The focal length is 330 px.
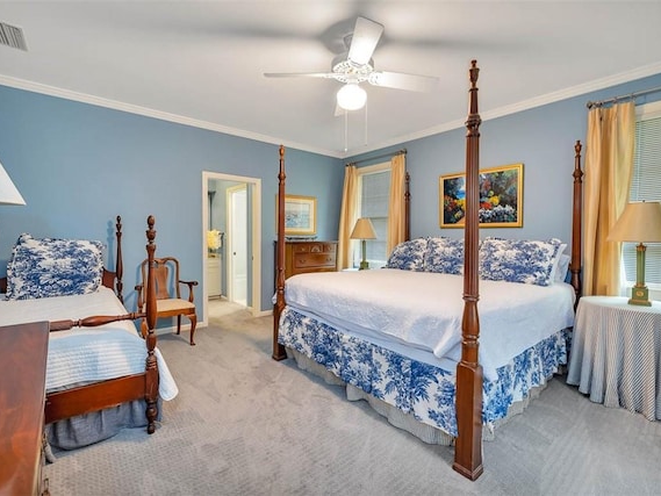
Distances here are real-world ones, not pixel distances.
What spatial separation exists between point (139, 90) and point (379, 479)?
12.2ft

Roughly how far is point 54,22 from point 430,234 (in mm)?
4013

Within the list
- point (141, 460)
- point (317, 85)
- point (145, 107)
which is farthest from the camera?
point (145, 107)

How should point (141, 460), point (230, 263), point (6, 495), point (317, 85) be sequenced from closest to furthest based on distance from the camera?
point (6, 495)
point (141, 460)
point (317, 85)
point (230, 263)

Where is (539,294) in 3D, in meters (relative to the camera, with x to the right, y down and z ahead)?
(1.52, 0.34, 2.42)

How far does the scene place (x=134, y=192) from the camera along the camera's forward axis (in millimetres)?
3701

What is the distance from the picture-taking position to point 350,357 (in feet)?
7.93

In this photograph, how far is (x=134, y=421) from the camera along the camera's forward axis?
2060mm

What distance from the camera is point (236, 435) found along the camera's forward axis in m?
2.02

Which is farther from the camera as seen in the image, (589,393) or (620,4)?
(589,393)

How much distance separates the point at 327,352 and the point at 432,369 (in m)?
0.96

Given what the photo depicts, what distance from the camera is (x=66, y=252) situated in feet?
9.67

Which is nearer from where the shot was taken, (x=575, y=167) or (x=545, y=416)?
(x=545, y=416)

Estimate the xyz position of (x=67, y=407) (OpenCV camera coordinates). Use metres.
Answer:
(-1.41, 0.86, 1.78)

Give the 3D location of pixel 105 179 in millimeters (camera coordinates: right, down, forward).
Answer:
(-2389, -726, 3515)

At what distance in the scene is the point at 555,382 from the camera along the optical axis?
2.72 metres

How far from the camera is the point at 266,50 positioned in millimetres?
2466

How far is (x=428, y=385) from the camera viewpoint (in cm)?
193

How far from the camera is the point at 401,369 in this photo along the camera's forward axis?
2.07 meters

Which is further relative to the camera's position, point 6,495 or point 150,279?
point 150,279

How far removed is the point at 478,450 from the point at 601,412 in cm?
123

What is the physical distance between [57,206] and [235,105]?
2.03 m

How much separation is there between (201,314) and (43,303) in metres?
1.89
